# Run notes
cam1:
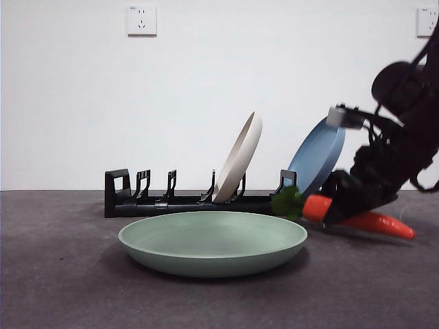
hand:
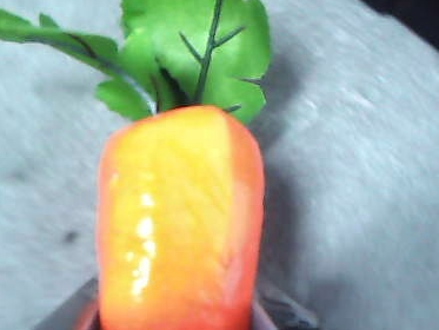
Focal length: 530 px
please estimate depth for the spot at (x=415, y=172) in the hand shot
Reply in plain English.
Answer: The estimated depth of the spot at (x=415, y=172) in the hand shot from the camera is 0.171 m.
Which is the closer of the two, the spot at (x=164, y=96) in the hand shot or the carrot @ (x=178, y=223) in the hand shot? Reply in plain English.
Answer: The nearer to the camera, of the spot at (x=164, y=96) in the hand shot and the carrot @ (x=178, y=223) in the hand shot, is the carrot @ (x=178, y=223) in the hand shot.
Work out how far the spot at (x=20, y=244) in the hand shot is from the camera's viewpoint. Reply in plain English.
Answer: Along the camera's viewing axis, the spot at (x=20, y=244) in the hand shot is 0.146 m out.
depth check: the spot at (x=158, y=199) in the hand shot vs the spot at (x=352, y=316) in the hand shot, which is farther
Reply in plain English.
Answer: When the spot at (x=158, y=199) in the hand shot and the spot at (x=352, y=316) in the hand shot are compared by camera distance, the farther is the spot at (x=352, y=316) in the hand shot.
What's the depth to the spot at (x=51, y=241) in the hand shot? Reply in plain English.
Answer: Measured from the camera, the spot at (x=51, y=241) in the hand shot is 0.147 m away.
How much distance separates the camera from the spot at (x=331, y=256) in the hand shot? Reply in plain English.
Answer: In camera coordinates, the spot at (x=331, y=256) in the hand shot has a depth of 0.157 m.
